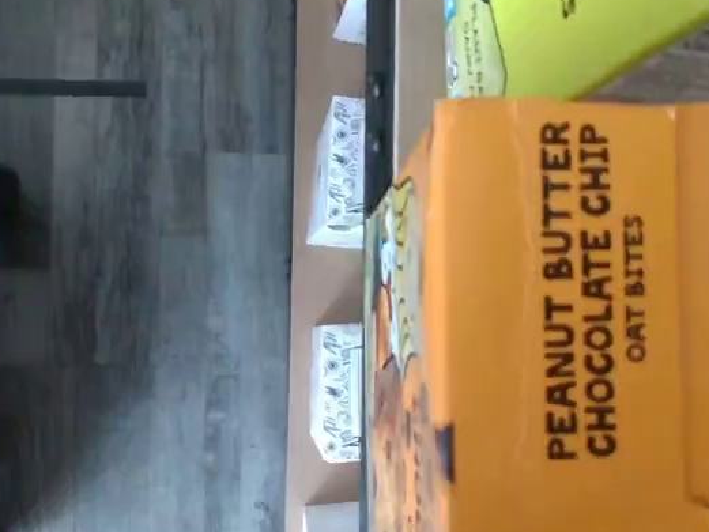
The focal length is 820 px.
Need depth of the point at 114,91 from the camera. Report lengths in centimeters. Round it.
~99 centimeters
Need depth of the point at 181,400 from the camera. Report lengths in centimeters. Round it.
~96 centimeters
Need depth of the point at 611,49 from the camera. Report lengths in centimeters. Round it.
~17 centimeters
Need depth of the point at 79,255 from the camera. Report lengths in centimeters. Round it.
~96 centimeters
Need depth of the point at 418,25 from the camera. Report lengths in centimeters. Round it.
~28 centimeters
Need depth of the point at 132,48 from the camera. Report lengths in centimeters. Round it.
~99 centimeters
